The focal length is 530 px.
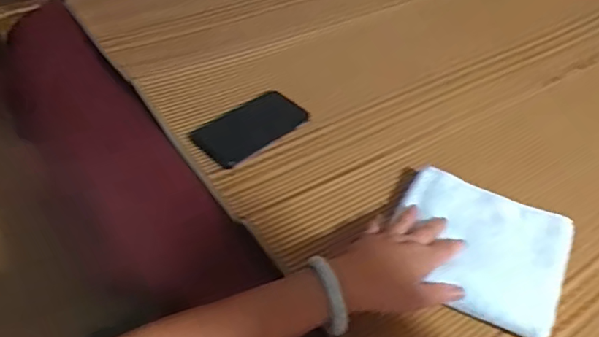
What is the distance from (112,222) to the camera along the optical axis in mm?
1019

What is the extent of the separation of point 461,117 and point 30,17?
0.759 metres

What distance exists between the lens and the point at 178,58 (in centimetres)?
81.5

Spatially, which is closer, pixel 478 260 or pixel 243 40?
pixel 478 260

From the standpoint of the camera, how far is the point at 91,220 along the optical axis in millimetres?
1041

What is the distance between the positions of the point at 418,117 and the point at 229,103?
0.931 feet

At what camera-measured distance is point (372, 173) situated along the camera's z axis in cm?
70.3

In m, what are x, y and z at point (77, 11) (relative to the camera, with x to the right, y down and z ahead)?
(-0.388, -0.275, 0.919)

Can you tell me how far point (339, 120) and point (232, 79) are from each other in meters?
0.184

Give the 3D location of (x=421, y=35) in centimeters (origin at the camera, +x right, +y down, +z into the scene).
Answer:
(21.6, -23.6, 93.2)

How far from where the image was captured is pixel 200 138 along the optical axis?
70.9 centimetres

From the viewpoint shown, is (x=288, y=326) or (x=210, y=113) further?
(x=210, y=113)

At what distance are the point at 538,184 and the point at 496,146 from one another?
7.9cm

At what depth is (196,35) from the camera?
87.4cm

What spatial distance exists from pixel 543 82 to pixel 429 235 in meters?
0.470

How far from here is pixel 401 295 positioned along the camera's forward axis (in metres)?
0.507

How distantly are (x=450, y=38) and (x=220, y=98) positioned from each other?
0.429 metres

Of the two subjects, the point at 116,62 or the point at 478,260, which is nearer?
the point at 478,260

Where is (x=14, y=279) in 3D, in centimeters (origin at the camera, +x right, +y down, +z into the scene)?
(-56.5, 22.1, 104.2)

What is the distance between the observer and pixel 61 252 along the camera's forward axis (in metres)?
1.052

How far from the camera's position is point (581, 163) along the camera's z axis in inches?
30.12

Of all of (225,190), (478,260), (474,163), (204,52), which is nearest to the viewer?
(478,260)

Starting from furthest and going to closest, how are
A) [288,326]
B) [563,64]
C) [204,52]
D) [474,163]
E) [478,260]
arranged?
[563,64] → [204,52] → [474,163] → [478,260] → [288,326]
